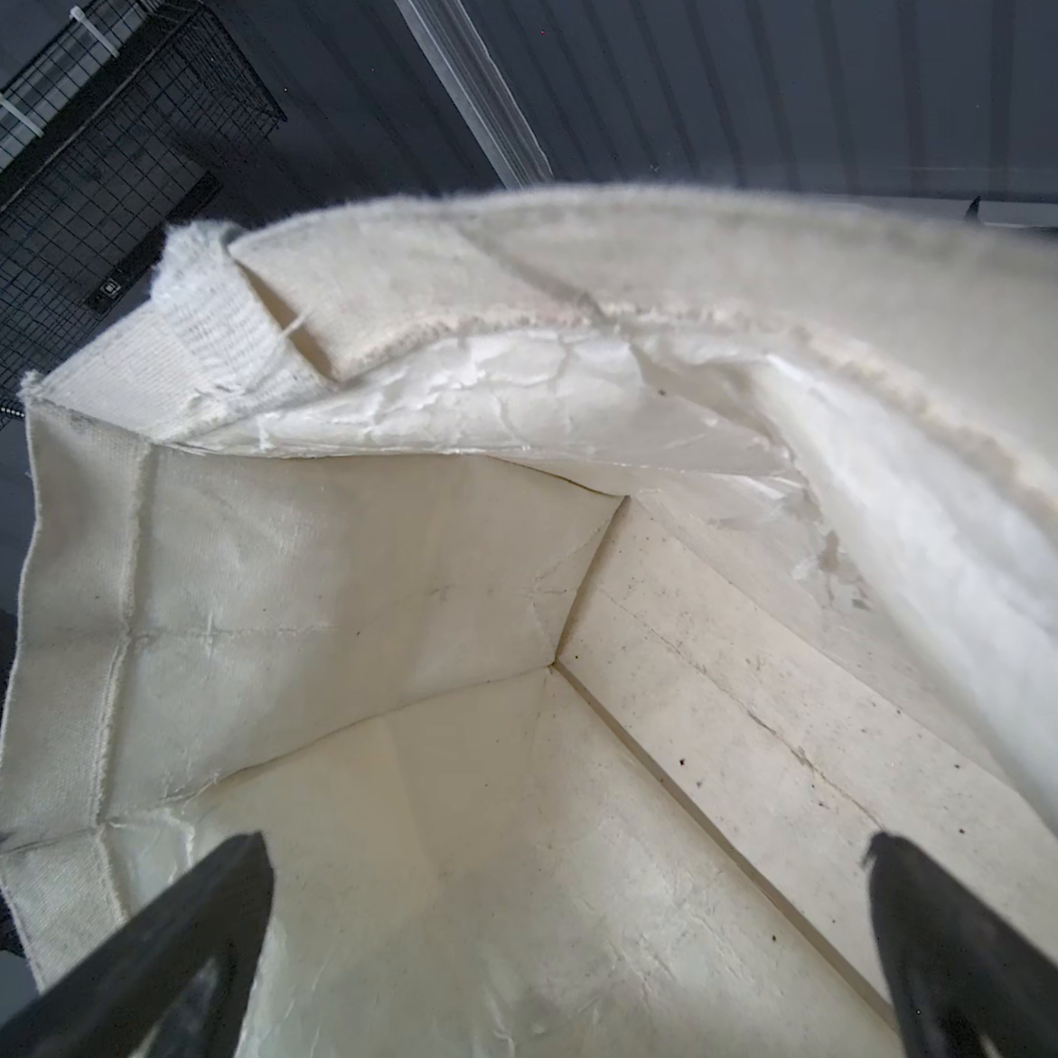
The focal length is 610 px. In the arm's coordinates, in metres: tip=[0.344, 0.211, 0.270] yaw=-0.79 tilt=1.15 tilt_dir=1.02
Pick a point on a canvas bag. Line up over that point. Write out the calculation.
Canvas bag: pixel (392, 603)
Where the gripper would land: (839, 962)
Error right in the picture ≈ -0.141 m
Error up in the picture ≈ 0.122 m
Picture right, in the arm's axes = (cos(yaw), sin(yaw)) = (cos(-0.79), sin(-0.79)) = (0.704, -0.710)
Picture up, in the arm's axes = (-sin(yaw), cos(yaw)) = (0.710, 0.704)
Move = error right × picture right + error up × picture up = -0.141 × (0.704, -0.710) + 0.122 × (0.710, 0.704) = (-0.013, 0.186) m
Target = tip + move = (0.344, 0.211) + (-0.013, 0.186) = (0.331, 0.397) m
Distance to move = √((-0.013)² + 0.186²) = 0.186 m
Lined up to begin with (within 0.02 m)? 0.186 ≥ 0.02, so no
